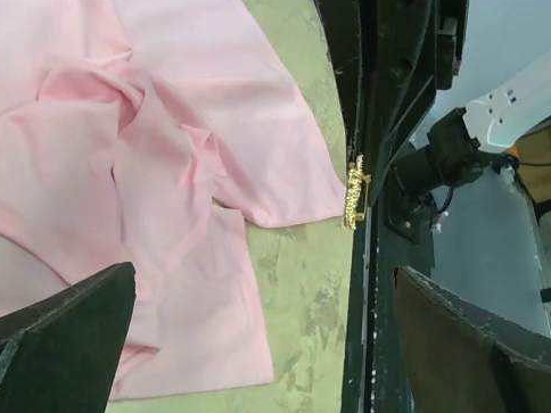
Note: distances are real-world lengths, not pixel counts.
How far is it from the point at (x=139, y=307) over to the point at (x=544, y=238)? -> It's about 1383 mm.
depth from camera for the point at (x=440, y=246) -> It's about 678 mm away.
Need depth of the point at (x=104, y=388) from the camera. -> Close to 124 mm.
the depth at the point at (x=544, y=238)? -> That's 1336 mm.
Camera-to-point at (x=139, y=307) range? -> I'd say 307 mm.
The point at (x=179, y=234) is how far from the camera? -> About 373 mm.
